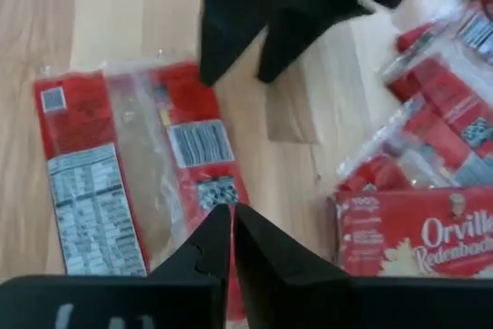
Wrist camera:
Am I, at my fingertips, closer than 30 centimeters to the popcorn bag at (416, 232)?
yes
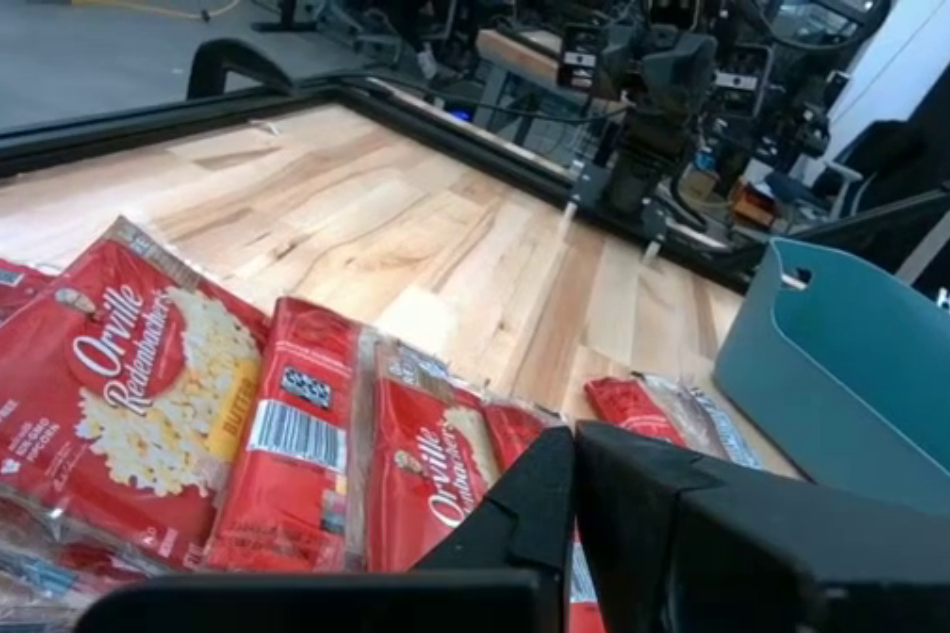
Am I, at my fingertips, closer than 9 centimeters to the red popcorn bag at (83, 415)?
no
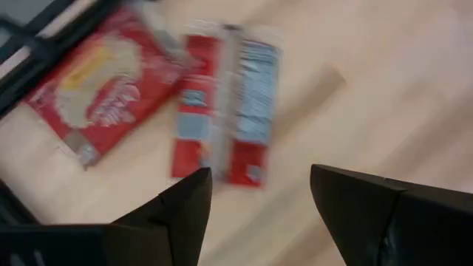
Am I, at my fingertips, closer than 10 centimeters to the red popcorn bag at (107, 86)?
no
